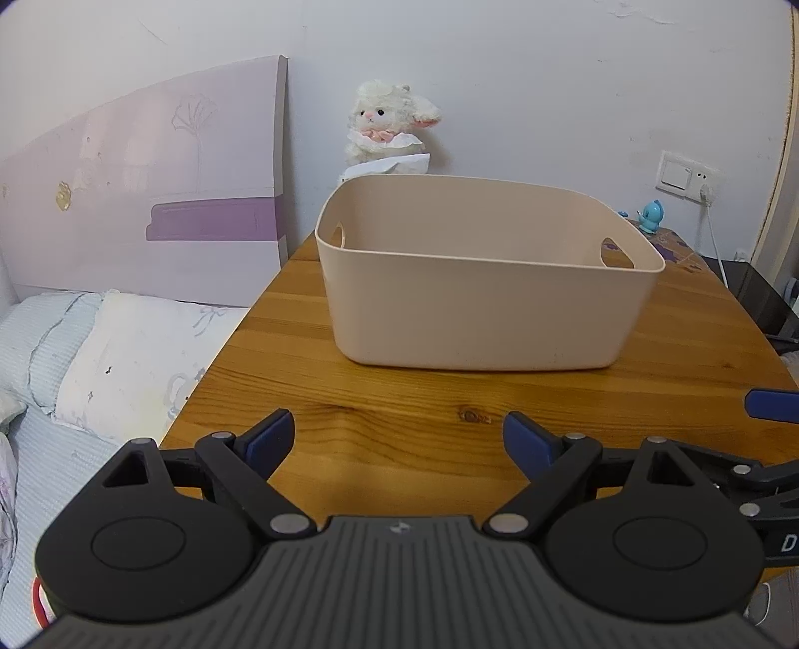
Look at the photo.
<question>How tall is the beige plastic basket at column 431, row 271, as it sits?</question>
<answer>around 12.0 centimeters</answer>
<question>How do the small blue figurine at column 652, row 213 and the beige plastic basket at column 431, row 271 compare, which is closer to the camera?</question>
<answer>the beige plastic basket</answer>
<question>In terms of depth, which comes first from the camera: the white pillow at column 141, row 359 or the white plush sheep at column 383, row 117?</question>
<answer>the white plush sheep</answer>
